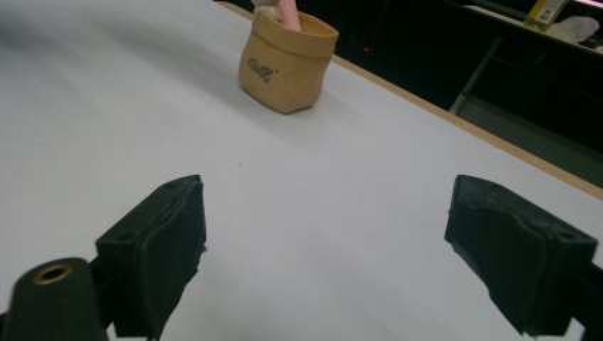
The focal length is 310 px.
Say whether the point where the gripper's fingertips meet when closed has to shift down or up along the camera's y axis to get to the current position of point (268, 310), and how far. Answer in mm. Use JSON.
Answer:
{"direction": "down", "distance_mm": 59}

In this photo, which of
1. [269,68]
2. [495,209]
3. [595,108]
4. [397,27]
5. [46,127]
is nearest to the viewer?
[495,209]

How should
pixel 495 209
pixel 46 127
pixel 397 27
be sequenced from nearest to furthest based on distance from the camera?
1. pixel 495 209
2. pixel 46 127
3. pixel 397 27

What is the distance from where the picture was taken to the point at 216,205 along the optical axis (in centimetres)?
18.8

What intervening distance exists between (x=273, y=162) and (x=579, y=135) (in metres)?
1.677

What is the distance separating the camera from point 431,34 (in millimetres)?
1559

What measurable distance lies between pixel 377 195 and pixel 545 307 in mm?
169

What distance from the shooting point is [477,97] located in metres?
1.521

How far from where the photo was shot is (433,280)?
0.184 meters

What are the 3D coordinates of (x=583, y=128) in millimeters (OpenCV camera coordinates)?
(1231, -182, 1336)

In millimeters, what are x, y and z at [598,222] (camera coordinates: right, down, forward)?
(275, 48, 285)

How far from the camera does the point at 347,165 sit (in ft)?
0.843

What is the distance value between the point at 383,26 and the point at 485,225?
1939 mm

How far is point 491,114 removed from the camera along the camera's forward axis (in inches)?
59.35

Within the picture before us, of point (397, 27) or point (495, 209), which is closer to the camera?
point (495, 209)

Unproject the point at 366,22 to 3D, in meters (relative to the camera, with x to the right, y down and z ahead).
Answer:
(0.392, -0.893, 1.852)

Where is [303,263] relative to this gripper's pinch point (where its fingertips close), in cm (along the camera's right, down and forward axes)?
(-0.7, 4.5, 5.8)

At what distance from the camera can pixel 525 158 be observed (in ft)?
1.355

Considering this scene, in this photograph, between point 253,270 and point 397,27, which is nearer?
point 253,270

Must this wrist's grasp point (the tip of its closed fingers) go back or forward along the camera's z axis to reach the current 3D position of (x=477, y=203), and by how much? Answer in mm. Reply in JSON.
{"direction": "back", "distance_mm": 30}

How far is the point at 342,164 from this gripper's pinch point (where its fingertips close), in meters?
0.146

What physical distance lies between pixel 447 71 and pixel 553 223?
1697 millimetres

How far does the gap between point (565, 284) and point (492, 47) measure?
5.348ft

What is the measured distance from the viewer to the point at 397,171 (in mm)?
270

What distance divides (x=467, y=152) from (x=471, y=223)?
0.936 feet

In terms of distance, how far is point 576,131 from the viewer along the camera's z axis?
1.352m

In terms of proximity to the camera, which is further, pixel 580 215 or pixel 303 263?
pixel 580 215
